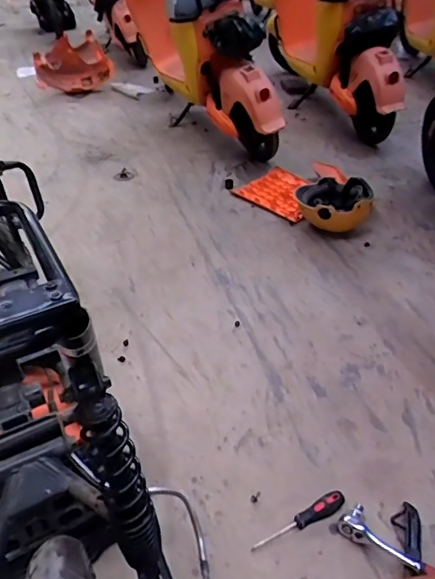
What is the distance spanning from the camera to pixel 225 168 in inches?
80.62

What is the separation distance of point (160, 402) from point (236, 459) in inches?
8.79

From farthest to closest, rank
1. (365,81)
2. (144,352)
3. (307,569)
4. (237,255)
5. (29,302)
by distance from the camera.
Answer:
(365,81), (237,255), (144,352), (307,569), (29,302)

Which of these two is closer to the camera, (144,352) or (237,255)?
(144,352)

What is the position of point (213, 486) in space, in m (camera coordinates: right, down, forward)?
(-0.009, 0.403, 0.905)

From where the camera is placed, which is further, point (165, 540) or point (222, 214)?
point (222, 214)

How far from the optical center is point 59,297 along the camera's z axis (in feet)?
1.086

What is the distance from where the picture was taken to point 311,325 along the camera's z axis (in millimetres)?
1262

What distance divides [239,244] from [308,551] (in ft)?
3.263

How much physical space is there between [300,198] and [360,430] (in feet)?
3.082

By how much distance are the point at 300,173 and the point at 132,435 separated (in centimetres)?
144.3

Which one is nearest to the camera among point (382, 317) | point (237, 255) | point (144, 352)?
point (144, 352)

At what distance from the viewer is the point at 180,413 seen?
3.384ft

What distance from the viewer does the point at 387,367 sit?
3.756 ft

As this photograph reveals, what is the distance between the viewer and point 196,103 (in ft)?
7.752

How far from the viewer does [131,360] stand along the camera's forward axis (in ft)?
3.760

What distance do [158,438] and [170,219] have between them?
934 millimetres

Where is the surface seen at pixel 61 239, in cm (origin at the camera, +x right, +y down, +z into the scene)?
(-55.7, -18.0, 158.7)

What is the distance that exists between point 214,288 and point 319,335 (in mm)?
353

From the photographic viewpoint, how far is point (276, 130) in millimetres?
1814

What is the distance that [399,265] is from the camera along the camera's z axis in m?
1.511

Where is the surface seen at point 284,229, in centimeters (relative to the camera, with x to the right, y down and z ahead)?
(25.1, -22.5, 166.5)

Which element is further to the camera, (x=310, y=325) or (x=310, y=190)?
(x=310, y=190)
